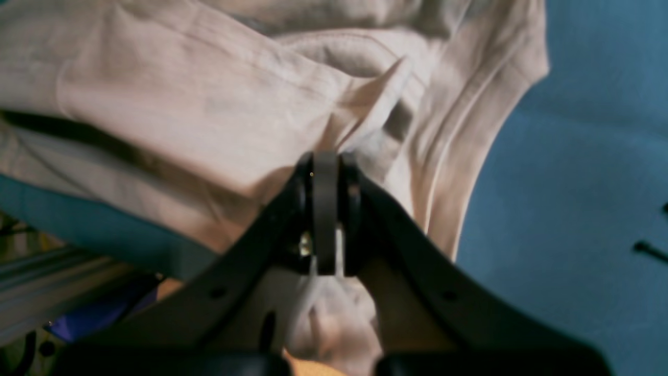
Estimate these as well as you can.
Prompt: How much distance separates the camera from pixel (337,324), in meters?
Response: 0.179 m from the camera.

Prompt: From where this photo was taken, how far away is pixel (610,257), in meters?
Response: Approximately 0.156 m.

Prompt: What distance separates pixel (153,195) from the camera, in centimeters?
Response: The depth is 20.2 cm.

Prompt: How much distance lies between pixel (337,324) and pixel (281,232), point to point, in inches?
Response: That's roughly 5.0 in.

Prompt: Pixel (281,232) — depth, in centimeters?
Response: Somewhere near 7.7 cm.

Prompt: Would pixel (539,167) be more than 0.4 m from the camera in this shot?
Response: No.

